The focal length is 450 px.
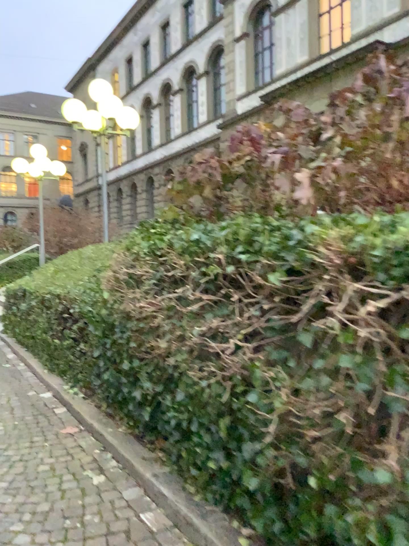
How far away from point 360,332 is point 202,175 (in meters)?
1.84

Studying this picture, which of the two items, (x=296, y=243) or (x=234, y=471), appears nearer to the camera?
(x=296, y=243)

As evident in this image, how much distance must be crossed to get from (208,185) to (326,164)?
3.18 feet

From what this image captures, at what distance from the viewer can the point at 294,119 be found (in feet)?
11.2

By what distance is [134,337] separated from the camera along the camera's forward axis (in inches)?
124

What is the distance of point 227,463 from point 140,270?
4.93 feet

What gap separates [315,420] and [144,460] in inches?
62.0

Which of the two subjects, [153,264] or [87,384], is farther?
[87,384]

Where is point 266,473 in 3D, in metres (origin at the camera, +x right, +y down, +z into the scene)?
(0.28, 0.92, 2.01)

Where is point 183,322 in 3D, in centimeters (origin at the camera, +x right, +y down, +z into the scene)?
(-12, 33, 273)

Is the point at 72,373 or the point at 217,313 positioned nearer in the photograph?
the point at 217,313

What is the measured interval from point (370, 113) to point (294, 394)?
1.63 metres

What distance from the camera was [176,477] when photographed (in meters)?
2.60

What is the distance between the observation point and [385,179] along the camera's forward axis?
252 cm

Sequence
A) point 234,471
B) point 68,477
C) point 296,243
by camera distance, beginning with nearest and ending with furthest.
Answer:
point 296,243 → point 234,471 → point 68,477

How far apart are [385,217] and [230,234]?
0.89 meters

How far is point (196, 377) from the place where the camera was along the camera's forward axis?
2486 millimetres

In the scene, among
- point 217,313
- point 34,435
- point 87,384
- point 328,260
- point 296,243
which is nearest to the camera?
point 328,260

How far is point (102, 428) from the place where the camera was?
3529 millimetres

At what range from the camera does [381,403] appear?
190 cm

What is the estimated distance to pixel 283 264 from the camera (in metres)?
1.94

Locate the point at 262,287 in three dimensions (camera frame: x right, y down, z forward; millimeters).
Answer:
(303, 108, 2336)

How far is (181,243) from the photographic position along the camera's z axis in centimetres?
281
